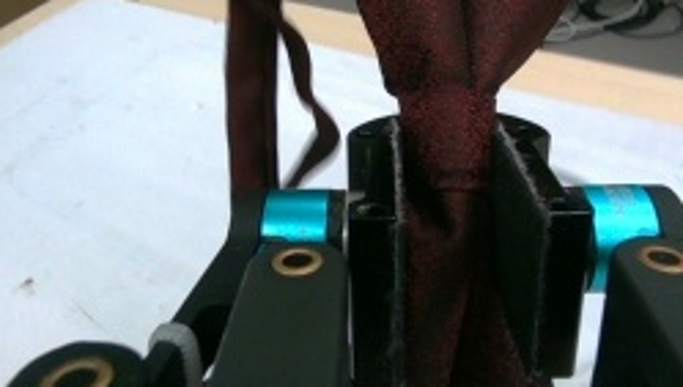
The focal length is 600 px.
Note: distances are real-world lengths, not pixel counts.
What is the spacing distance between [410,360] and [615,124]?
271 mm

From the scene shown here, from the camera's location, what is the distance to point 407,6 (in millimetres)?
99

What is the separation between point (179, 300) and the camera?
1.003ft

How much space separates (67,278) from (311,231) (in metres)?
0.290

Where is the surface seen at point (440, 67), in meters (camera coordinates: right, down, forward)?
(0.017, -0.022, 0.103)

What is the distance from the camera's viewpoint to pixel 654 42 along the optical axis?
1373mm

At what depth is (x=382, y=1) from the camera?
0.101 m

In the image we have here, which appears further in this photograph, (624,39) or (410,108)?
(624,39)

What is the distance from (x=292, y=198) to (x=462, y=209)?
3.1 centimetres

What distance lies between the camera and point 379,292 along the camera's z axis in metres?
0.080

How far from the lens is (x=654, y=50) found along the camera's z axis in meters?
1.352

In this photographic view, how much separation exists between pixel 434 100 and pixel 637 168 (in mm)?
234

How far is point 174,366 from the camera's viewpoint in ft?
0.222

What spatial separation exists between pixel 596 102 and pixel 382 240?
1.048 ft

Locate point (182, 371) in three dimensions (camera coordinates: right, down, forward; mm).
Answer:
(-17, 20, 69)

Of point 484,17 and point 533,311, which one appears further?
point 484,17

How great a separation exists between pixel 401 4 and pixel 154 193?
0.296 metres

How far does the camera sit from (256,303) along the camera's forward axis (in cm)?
6.4

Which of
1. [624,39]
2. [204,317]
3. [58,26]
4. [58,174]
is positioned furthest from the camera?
[624,39]

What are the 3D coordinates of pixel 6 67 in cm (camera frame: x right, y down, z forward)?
(-29.4, -11.2, 53.7)

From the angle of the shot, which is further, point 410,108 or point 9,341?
point 9,341

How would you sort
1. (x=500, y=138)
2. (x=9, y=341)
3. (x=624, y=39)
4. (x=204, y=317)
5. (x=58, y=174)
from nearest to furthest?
1. (x=204, y=317)
2. (x=500, y=138)
3. (x=9, y=341)
4. (x=58, y=174)
5. (x=624, y=39)

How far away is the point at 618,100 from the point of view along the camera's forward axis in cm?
35.0
